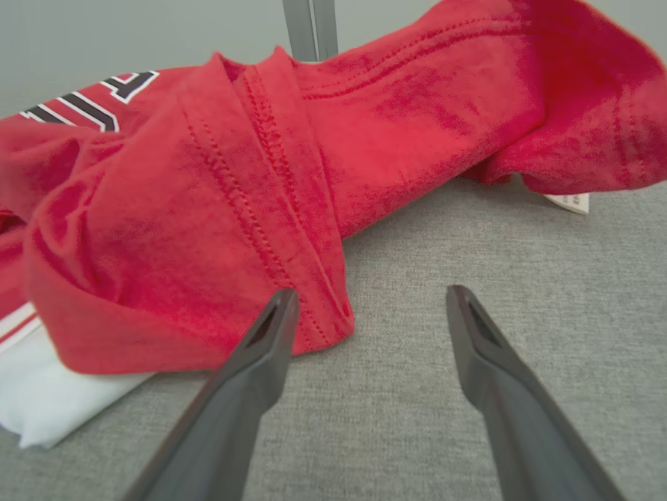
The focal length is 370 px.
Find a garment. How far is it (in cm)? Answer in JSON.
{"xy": [166, 195], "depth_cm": 11.0}
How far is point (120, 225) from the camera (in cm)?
10.7
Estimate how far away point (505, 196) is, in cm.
17.7
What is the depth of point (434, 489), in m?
0.107
